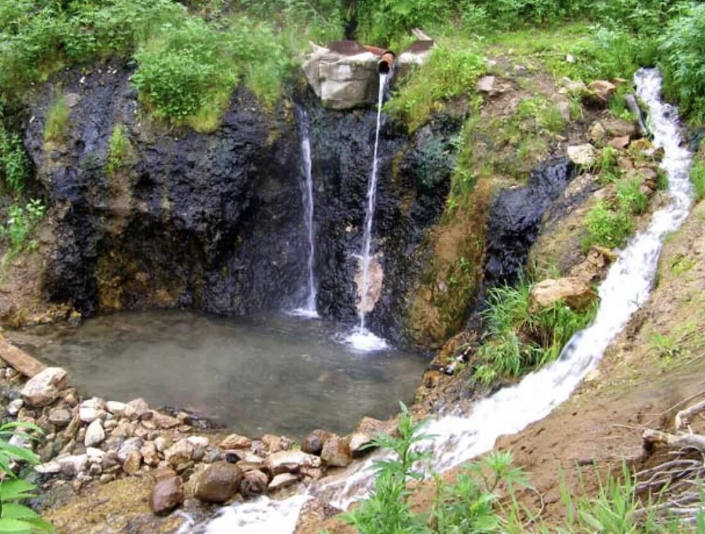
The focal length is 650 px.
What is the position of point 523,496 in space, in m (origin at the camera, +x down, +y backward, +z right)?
(1.04, -2.96, 0.78)

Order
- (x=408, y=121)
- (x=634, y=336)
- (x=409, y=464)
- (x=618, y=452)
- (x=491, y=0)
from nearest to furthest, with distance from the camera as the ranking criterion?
(x=409, y=464), (x=618, y=452), (x=634, y=336), (x=408, y=121), (x=491, y=0)

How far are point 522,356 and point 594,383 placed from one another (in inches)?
29.4

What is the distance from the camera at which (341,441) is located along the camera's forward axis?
16.6 feet

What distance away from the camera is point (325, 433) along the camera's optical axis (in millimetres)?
5266

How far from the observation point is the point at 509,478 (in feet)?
7.86

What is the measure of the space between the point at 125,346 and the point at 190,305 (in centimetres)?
130

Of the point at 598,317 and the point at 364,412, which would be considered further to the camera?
the point at 364,412

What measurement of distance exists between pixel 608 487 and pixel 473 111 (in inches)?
215

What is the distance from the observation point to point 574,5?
9.20 meters

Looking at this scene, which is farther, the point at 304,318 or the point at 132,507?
the point at 304,318

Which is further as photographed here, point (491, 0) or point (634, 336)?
point (491, 0)

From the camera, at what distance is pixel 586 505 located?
2494mm

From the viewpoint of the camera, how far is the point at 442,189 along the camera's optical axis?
24.0 feet

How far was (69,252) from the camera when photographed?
26.7 feet

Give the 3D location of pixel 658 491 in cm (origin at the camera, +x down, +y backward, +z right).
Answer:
(86, -248, 117)

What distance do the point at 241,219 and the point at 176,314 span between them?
1457 millimetres

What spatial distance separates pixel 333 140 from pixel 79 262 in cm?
358

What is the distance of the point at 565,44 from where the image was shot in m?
8.24

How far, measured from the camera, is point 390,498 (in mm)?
2404

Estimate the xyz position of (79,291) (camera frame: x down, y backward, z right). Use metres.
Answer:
(0.31, -8.16, -3.44)

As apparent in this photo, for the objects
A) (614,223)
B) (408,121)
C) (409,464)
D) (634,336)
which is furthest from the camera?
(408,121)

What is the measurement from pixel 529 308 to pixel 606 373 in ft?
2.99
